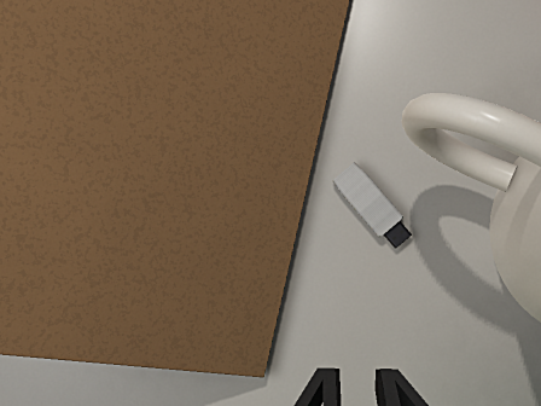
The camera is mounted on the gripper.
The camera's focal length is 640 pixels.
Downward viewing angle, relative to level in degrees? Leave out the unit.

80

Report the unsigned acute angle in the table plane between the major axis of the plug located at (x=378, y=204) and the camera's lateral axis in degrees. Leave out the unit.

50

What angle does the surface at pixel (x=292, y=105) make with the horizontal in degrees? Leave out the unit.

37

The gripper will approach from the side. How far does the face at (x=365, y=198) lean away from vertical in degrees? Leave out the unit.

90

